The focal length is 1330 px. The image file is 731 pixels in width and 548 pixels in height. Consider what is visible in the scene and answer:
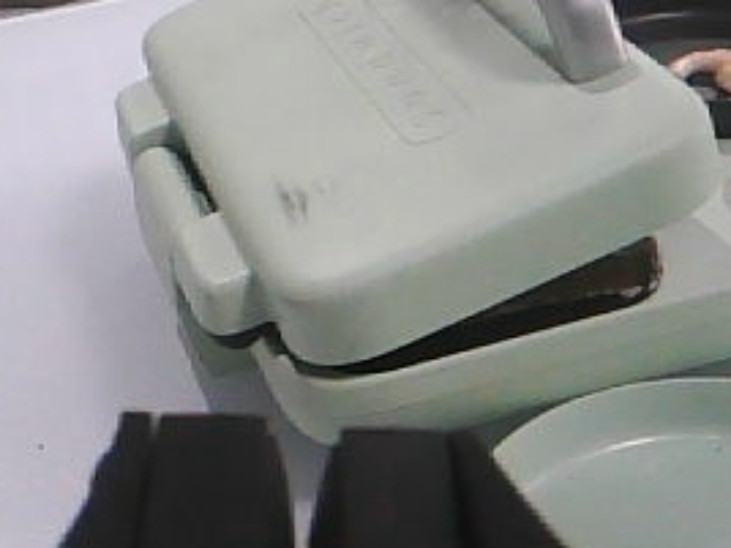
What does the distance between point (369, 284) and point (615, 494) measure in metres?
0.118

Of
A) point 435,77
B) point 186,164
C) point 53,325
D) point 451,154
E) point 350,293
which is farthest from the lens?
point 53,325

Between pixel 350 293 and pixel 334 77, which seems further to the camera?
pixel 334 77

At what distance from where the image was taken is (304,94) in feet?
1.717

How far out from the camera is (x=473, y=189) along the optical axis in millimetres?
446

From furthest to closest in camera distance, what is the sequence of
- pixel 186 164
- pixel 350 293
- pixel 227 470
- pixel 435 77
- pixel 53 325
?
pixel 53 325 → pixel 186 164 → pixel 435 77 → pixel 350 293 → pixel 227 470

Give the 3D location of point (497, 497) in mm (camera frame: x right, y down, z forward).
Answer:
(10, 17, 101)

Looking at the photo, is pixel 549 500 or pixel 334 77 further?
pixel 334 77

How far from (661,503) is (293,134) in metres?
0.186

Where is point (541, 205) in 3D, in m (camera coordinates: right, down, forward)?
(0.057, -0.022, 0.438)

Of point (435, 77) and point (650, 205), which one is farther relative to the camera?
point (435, 77)

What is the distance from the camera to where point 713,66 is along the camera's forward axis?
62.4cm

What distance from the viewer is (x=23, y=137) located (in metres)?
0.751

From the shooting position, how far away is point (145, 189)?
0.547 meters

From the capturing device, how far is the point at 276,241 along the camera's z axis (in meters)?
0.454

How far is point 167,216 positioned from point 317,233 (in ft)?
0.291

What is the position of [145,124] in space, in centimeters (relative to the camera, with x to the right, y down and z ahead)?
(-9.4, -6.4, 56.5)

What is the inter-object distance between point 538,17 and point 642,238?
0.100 metres

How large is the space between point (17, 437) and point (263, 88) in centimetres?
16.9

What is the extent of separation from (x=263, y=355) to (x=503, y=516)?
0.379 metres

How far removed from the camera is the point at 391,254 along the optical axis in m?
0.435

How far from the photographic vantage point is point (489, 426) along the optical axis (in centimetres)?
48.6

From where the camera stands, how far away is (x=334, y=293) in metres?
0.431
